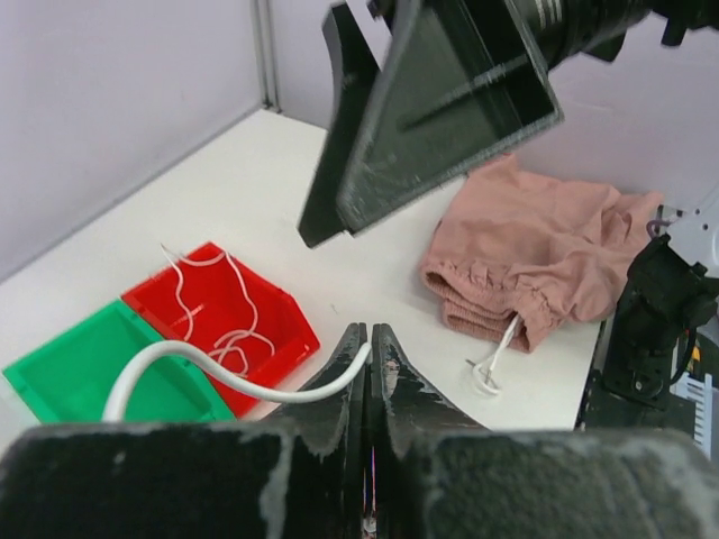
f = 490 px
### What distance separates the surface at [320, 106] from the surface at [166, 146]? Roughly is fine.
12 in

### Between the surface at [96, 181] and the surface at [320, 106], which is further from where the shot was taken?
the surface at [320, 106]

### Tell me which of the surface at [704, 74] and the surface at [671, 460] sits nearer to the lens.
the surface at [671, 460]

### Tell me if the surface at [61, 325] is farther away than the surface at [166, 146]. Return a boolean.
false

